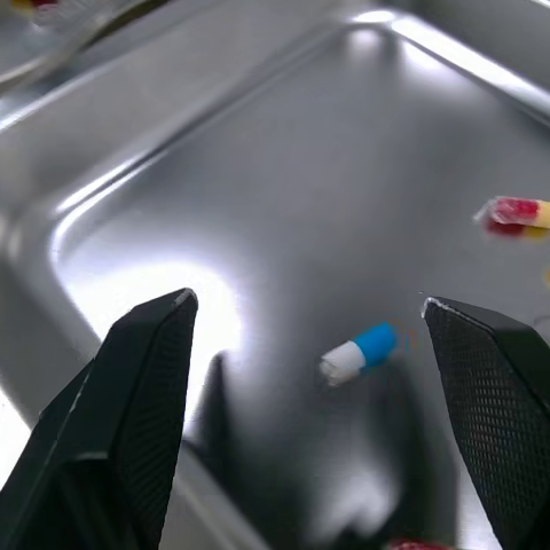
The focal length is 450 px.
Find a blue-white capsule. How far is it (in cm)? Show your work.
Position in the image: (372, 346)
Edges: (323, 374), (396, 334)
Size in pixels = √((396 − 323)² + (374 − 334)²) = 83 px
Physical size ≈ 2.2 cm
Distance = focal length × physical size / size in pixels = 450 × 2.2 / 83 = 11.9 cm
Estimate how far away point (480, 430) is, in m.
0.079
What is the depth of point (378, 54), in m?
0.179
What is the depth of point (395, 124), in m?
0.161
